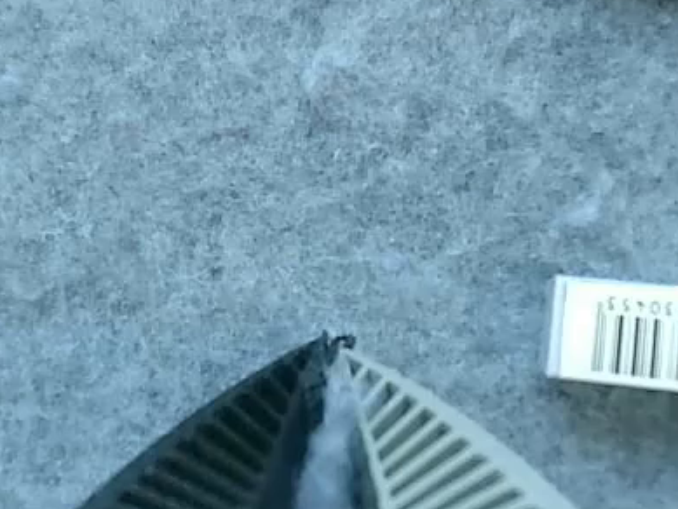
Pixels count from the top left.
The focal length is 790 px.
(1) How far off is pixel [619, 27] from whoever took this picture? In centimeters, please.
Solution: 13.6 centimeters.
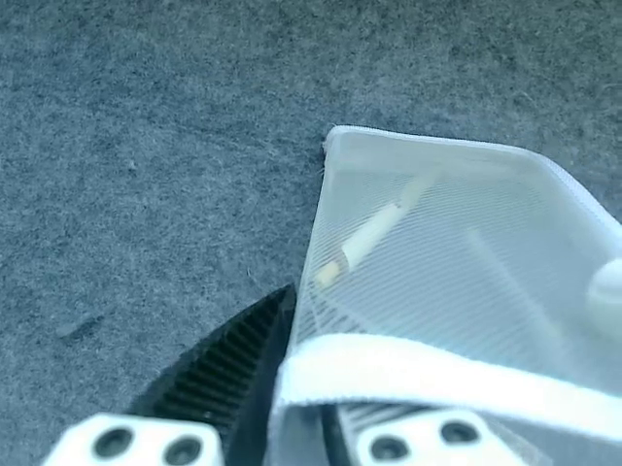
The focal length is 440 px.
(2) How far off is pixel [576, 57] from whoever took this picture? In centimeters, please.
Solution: 27.2 centimeters.
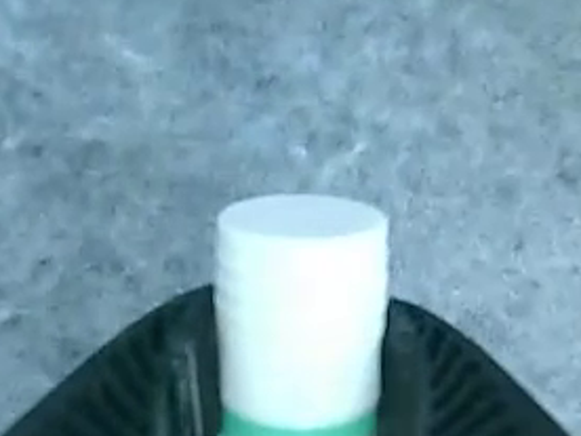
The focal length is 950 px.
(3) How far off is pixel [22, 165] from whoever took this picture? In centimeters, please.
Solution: 17.7 centimeters.
